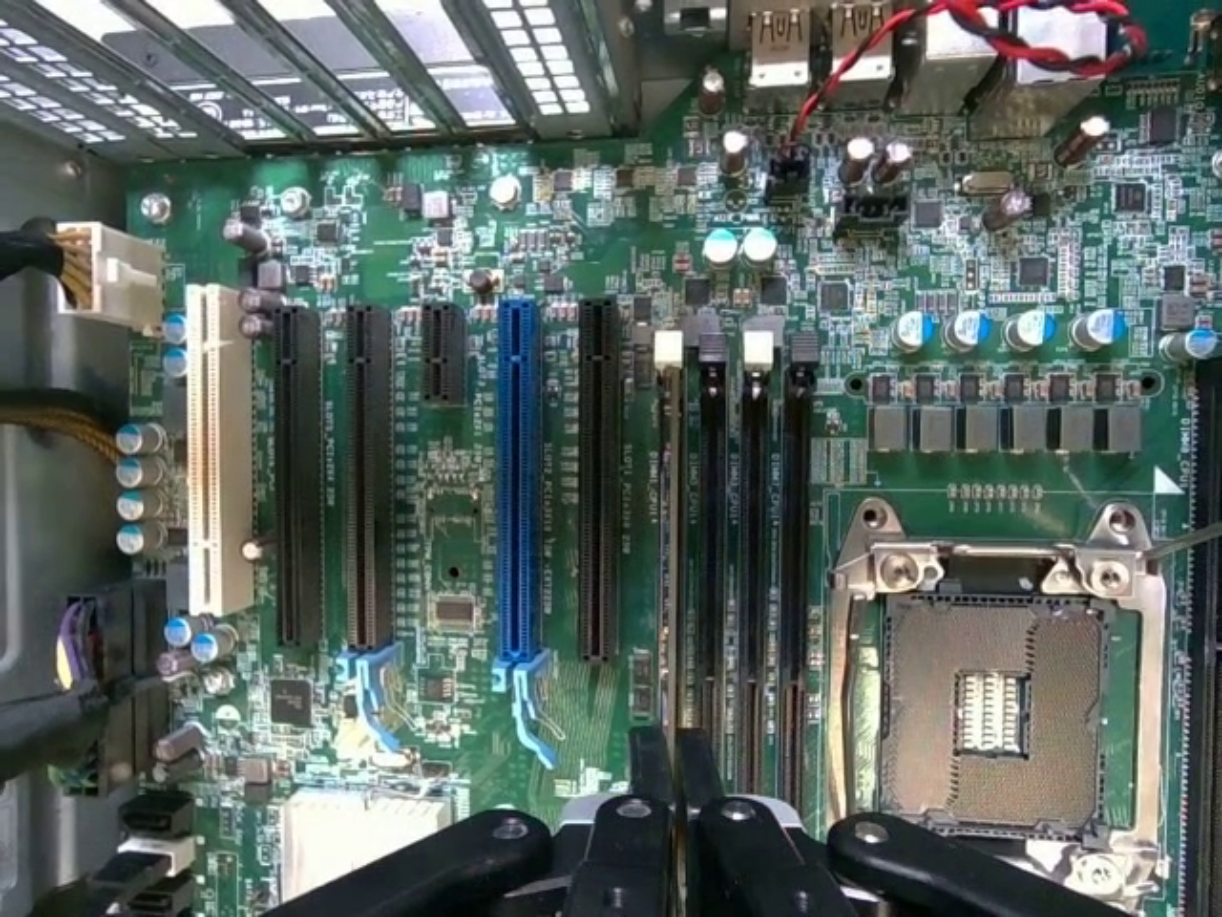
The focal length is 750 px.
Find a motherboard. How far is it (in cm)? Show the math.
Position in the image: (569, 444)
Endpoints: (132, 487), (1198, 487)
Apparent span = 1198 − 132 = 1066 px
True span ≈ 27.1 cm
Depth = focal length × true span ÷ apparent span = 750 × 27.1 ÷ 1066 = 19.1 cm
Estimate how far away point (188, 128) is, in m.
0.189
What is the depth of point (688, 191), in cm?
18.9
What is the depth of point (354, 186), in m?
0.201
